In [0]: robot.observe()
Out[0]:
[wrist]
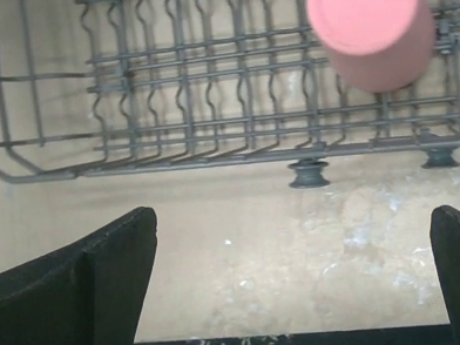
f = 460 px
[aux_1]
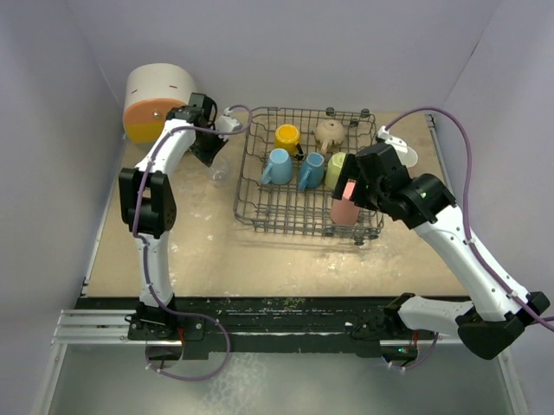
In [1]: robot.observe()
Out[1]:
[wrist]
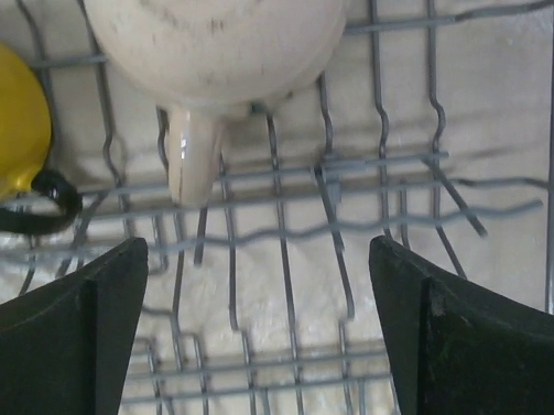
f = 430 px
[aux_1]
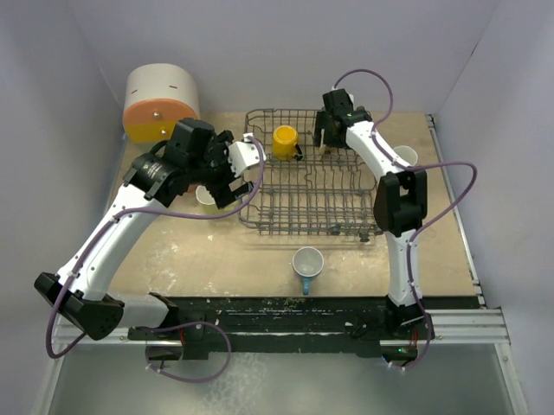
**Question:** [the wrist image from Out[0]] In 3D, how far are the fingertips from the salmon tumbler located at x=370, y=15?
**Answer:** About 0.141 meters.

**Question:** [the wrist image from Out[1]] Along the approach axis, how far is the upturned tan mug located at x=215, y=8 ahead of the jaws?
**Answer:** About 0.048 meters.

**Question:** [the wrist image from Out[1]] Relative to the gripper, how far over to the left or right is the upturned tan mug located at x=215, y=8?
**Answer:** Left 0.013 meters.

